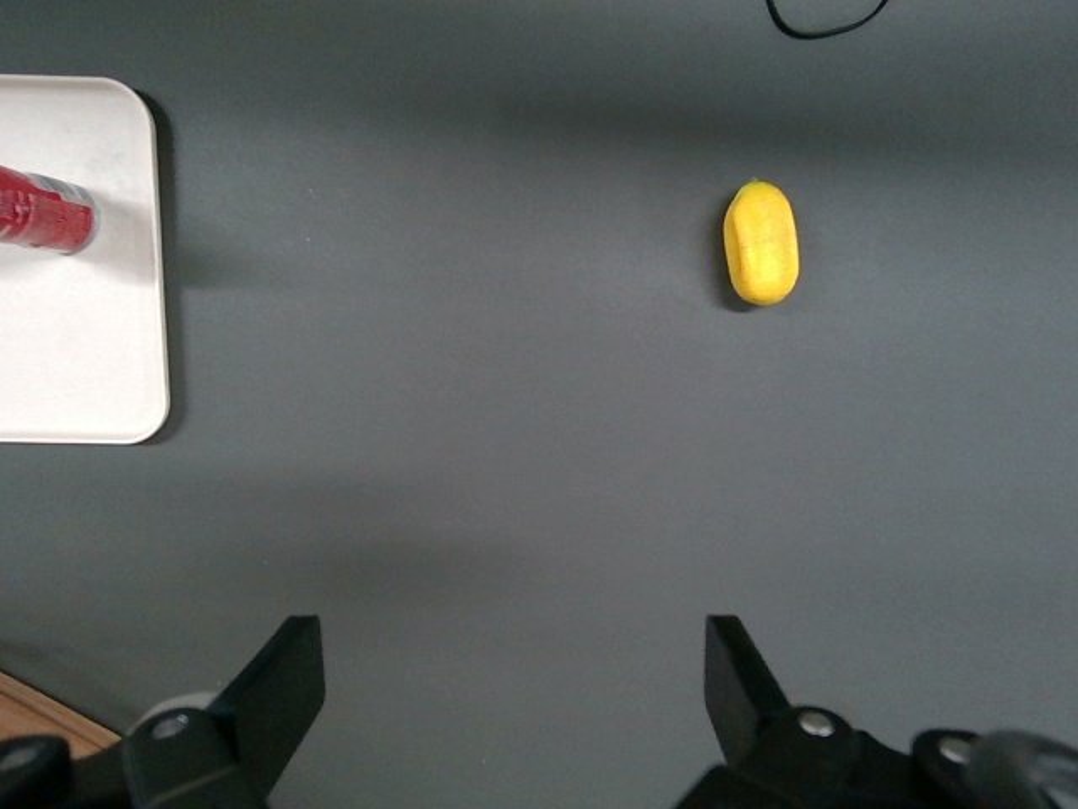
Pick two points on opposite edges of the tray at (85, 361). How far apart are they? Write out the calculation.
Real size ≈ 26.6 cm
Edge pixels: (84, 78), (84, 442)
Apparent size = 442 − 78 = 364 px
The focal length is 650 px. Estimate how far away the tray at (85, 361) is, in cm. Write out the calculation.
Distance from the camera = focal length × real size ÷ apparent size = 650 × 26.6 ÷ 364 = 47.5 cm
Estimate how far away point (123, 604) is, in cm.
50.6
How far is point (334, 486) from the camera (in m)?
0.501
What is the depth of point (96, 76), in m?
0.463
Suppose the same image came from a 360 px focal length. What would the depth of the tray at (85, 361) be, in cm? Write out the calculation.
Distance from the camera = focal length × real size ÷ apparent size = 360 × 26.6 ÷ 364 = 26.3 cm
